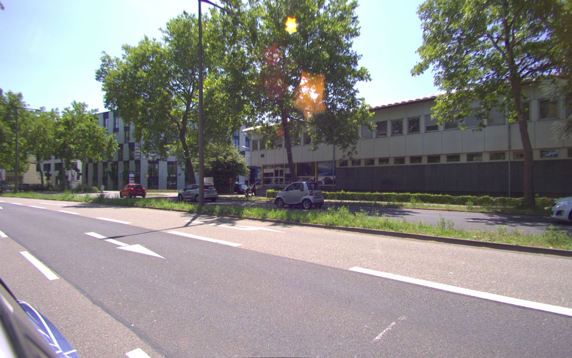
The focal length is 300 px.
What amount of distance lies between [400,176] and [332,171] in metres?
7.70

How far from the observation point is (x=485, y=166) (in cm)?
2327

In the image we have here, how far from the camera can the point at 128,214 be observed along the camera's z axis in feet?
48.8

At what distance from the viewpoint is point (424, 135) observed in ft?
84.9

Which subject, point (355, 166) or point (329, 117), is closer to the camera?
point (329, 117)

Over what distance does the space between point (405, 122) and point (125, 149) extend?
59983 mm

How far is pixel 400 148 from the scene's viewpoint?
27.2 metres

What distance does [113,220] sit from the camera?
1254cm

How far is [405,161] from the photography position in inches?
1196

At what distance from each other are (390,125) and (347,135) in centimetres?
875

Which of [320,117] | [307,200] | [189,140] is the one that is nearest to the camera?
[307,200]

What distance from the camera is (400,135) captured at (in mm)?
27322

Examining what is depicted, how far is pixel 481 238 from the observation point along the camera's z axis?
7025mm

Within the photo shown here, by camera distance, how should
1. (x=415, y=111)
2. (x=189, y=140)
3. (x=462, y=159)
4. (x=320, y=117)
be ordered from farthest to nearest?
(x=189, y=140) → (x=415, y=111) → (x=462, y=159) → (x=320, y=117)

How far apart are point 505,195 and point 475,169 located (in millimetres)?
2757

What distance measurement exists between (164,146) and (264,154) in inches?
520

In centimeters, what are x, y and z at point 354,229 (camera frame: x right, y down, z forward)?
(222, 150, 896)

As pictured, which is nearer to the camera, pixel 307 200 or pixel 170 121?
pixel 307 200

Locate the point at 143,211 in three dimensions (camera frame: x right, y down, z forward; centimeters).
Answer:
(-769, 181, 1649)

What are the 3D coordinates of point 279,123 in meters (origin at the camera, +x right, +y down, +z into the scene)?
(-0.18, -4.46, 25.19)

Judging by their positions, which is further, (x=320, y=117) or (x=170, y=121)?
(x=170, y=121)

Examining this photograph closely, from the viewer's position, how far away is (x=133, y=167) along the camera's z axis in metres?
64.3

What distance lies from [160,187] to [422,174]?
55333 millimetres
